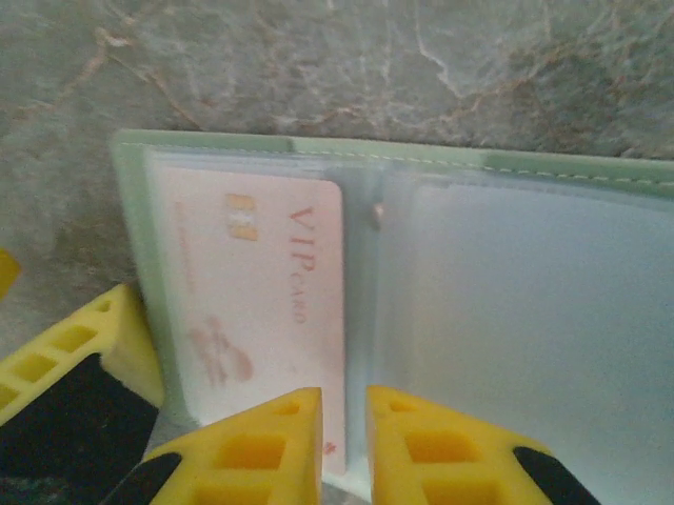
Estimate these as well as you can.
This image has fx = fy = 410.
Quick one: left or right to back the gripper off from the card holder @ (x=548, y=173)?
Left.

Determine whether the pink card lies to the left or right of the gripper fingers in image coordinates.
Left.

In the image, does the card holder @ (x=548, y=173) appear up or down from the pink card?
Up.

